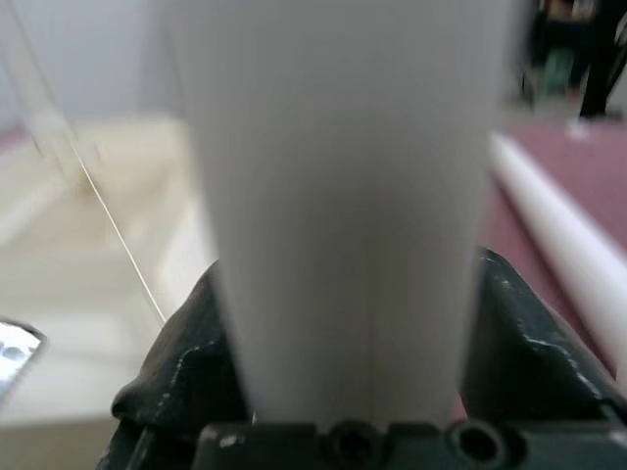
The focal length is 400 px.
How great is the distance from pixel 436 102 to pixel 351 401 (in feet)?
0.16

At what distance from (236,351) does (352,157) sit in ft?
0.12

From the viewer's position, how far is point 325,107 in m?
0.06

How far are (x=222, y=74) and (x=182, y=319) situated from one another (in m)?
0.04

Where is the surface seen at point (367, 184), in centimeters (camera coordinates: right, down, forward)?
(0.9, -0.7, 6.5)

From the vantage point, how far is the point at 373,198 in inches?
2.60

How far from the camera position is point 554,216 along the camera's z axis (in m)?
0.27

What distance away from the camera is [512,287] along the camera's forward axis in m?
0.07

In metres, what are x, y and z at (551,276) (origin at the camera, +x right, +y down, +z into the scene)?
(0.145, 0.029, 0.243)

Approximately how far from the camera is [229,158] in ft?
0.22

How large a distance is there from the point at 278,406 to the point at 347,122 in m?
0.05

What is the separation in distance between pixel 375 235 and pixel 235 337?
0.093 ft

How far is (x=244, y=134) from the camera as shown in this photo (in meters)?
0.07

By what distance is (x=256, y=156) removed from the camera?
0.215 ft

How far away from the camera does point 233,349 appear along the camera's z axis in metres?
0.06

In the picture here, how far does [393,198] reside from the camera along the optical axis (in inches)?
2.60

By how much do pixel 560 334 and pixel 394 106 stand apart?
42mm

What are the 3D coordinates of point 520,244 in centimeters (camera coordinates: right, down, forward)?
(14.3, 1.0, 27.5)
